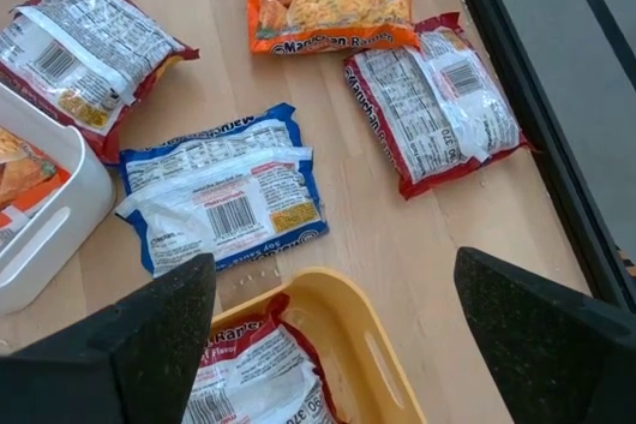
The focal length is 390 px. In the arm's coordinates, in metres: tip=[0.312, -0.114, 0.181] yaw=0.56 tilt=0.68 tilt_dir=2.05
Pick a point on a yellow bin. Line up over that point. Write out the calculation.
Yellow bin: at (330, 311)
Where the gripper would land: (294, 310)
Gap right in the picture ≈ 0.025 m
Gap up in the picture ≈ -0.002 m
Picture right, in the arm's axes = (cos(yaw), sin(yaw)) = (cos(0.56), sin(0.56)) = (0.847, 0.531)
Picture up, in the arm's axes = (-sin(yaw), cos(yaw)) = (-0.531, 0.847)
Move = gap right * picture right + gap up * picture up = 0.025 * (0.847, 0.531) + (-0.002) * (-0.531, 0.847) = (0.022, 0.012) m
Target = tip + move = (0.312, -0.114) + (0.022, 0.012) = (0.334, -0.102) m
Length of the move = sqrt(0.022^2 + 0.012^2) = 0.025 m
Lined up already (within 0.02 m)? 0.025 >= 0.02, so no
